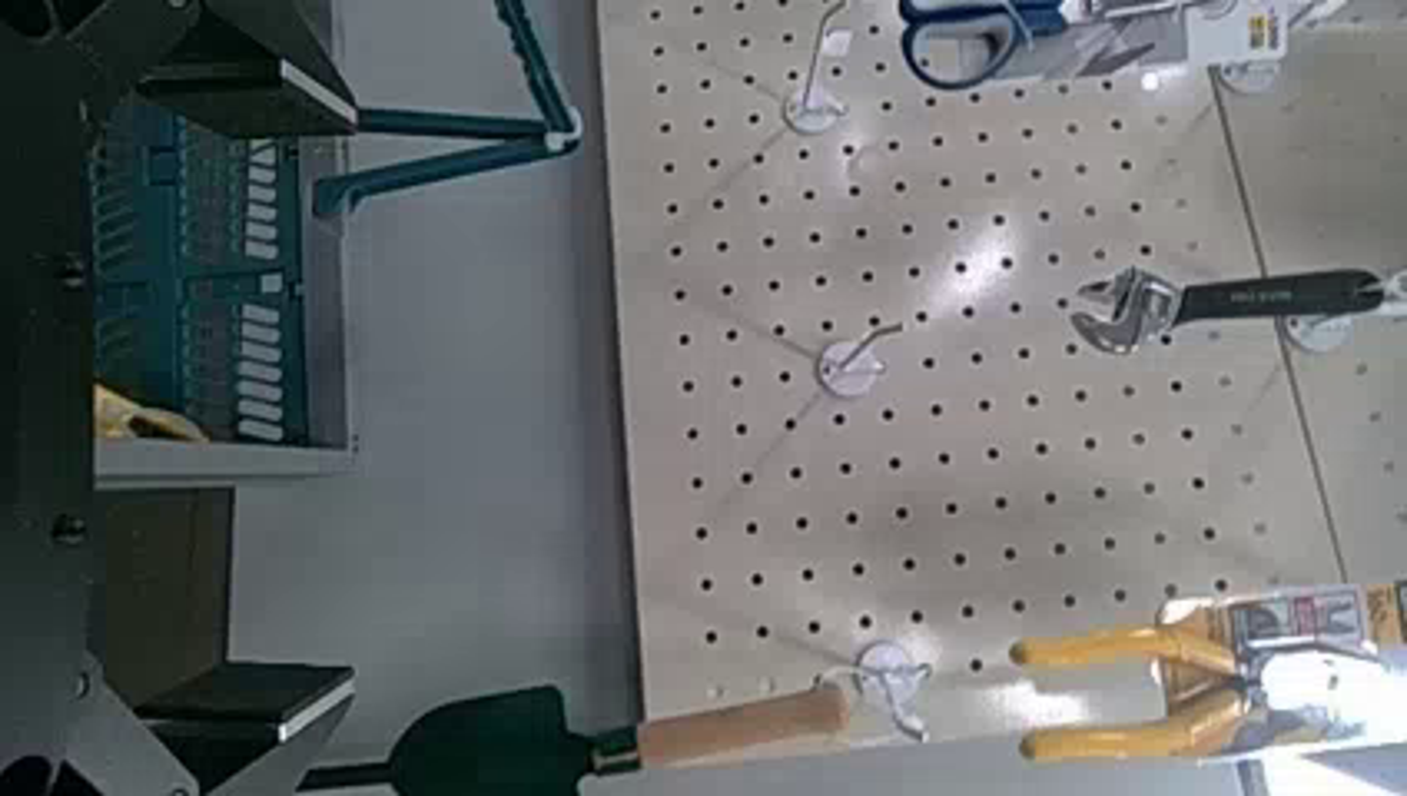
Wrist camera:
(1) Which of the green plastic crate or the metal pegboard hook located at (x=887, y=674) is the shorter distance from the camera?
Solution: The green plastic crate.
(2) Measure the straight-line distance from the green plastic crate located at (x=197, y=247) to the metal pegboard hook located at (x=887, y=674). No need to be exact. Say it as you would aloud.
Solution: Forty-one centimetres.
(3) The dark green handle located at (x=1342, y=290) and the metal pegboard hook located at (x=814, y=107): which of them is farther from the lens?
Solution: The metal pegboard hook.
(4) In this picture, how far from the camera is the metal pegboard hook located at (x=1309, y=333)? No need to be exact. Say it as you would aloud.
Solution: Forty-three centimetres.
